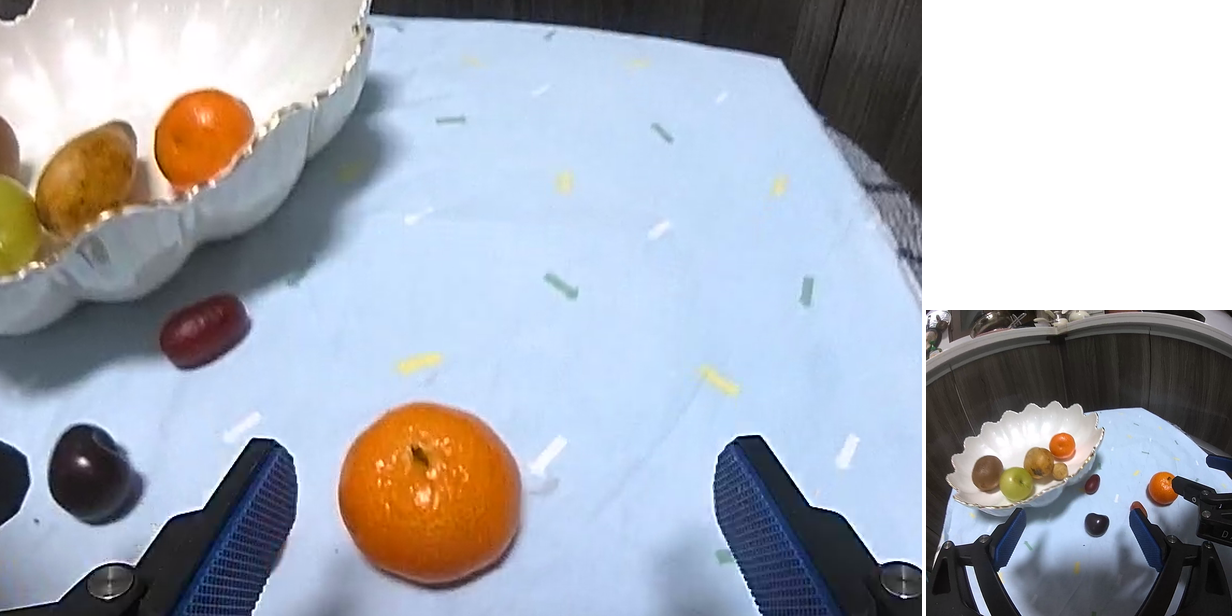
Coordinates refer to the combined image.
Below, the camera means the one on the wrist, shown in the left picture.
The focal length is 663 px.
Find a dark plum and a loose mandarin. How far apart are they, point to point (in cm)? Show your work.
Dark plum: pixel (95, 472), depth: about 15.8 cm
Loose mandarin: pixel (429, 488), depth: about 14.6 cm
Gap across the image: about 10.1 cm
Depth gap = 15.8 - 14.6 = 1.2 cm
Total distance = sqrt(gap across the image^2 + depth gap^2) = sqrt(10.1^2 + 1.2^2) = 10.2 cm
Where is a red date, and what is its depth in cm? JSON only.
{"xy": [204, 330], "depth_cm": 20.8}
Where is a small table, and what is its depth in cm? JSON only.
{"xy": [603, 192], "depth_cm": 27.7}
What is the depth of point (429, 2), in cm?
63.1
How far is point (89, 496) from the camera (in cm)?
15.7
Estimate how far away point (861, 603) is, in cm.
6.7
